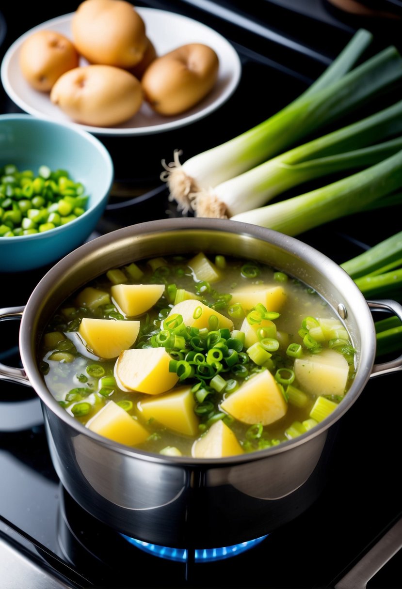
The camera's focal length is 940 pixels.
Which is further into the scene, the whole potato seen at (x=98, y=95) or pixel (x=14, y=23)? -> pixel (x=14, y=23)
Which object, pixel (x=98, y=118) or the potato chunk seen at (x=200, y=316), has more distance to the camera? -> pixel (x=98, y=118)
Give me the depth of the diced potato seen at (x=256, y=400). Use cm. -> 59
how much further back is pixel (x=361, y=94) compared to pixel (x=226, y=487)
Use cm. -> 32
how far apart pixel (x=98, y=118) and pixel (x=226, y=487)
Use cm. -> 43
